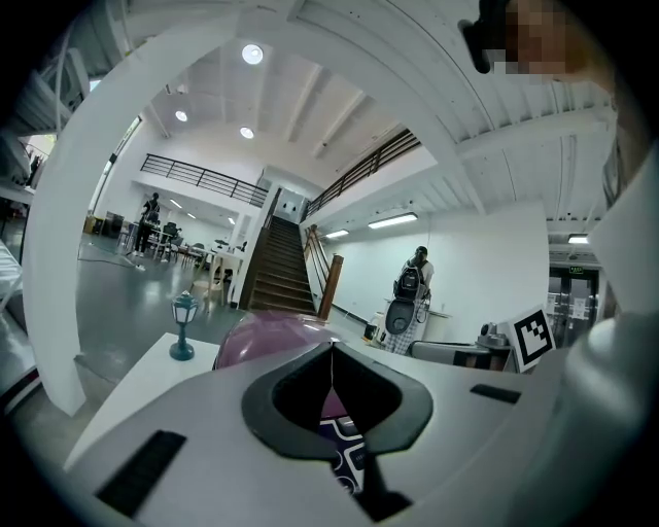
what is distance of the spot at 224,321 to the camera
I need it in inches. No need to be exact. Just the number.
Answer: 66
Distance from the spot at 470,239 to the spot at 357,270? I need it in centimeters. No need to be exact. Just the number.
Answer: 276
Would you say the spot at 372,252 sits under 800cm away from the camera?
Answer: Yes.
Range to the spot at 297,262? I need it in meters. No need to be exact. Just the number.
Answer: 4.09
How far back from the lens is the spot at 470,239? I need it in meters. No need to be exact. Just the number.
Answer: 1.99
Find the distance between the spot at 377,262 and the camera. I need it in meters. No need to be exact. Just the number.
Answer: 3.70
